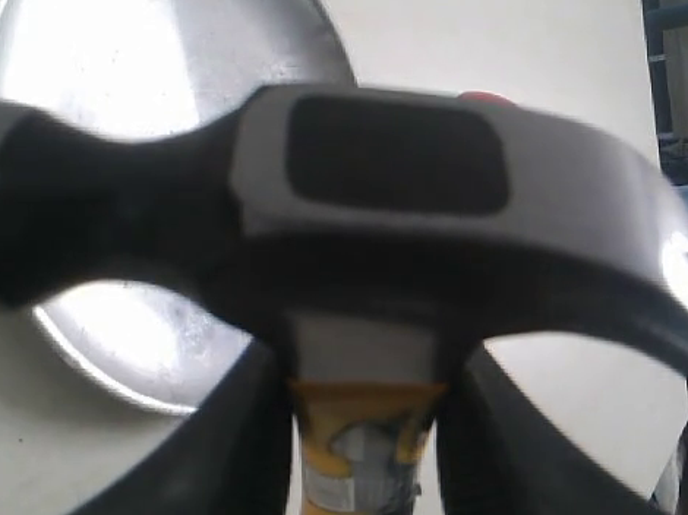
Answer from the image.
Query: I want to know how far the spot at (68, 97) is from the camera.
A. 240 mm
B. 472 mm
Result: A. 240 mm
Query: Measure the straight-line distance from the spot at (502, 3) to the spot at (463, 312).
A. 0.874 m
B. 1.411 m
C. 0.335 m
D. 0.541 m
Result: D. 0.541 m
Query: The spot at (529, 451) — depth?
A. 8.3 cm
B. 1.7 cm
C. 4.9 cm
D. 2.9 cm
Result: A. 8.3 cm
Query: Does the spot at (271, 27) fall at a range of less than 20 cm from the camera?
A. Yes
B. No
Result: B. No
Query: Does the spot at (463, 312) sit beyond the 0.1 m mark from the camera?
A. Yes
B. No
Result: B. No
